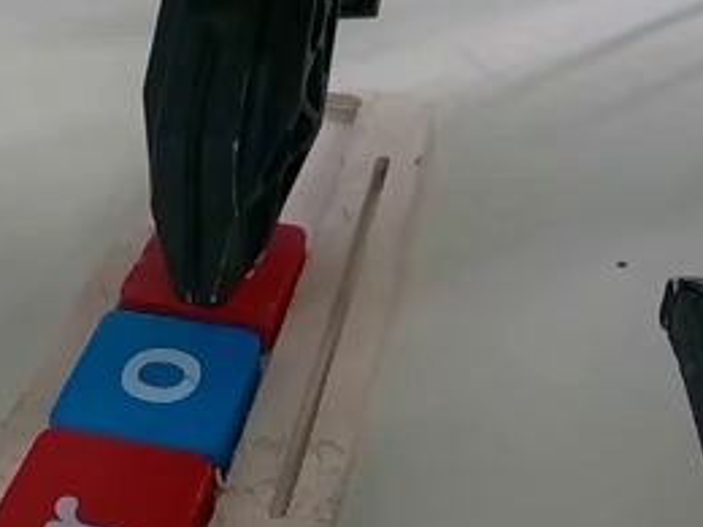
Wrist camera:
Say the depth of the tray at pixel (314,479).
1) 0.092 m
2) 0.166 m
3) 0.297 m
2

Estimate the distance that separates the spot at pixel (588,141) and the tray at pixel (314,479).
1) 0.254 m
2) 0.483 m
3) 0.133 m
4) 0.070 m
3

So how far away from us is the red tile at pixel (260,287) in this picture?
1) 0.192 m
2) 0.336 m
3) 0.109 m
1

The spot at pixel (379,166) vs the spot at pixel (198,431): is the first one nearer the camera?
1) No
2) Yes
1

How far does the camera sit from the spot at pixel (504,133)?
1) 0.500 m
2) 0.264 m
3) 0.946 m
2

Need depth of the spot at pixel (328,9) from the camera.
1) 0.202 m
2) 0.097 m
1

